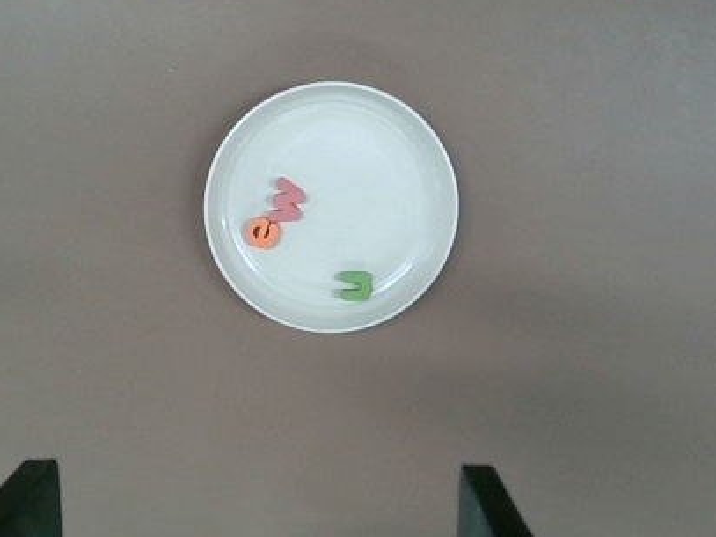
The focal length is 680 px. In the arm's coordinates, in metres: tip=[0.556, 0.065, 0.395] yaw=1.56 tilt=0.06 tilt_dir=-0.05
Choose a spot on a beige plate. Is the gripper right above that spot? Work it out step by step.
Beige plate: pixel (400, 155)
Spot straight below the gripper: (293, 220)
Error right in the image ≈ 0.084 m
Error up in the image ≈ 0.051 m
Image right, in the arm's axes = (cos(yaw), sin(yaw)) = (cos(1.56), sin(1.56)) = (0.011, 1.000)
Image up, in the arm's axes = (-sin(yaw), cos(yaw)) = (-1.000, 0.011)
Move = error right * image right + error up * image up = 0.084 * (0.011, 1.000) + 0.051 * (-1.000, 0.011) = (-0.050, 0.085) m
New position = tip + move = (0.556, 0.065) + (-0.050, 0.085) = (0.506, 0.150) m
Distance to move = sqrt((-0.050)^2 + 0.085^2) = 0.099 m
Lined up (within 0.02 m)? 0.099 >= 0.02, so no
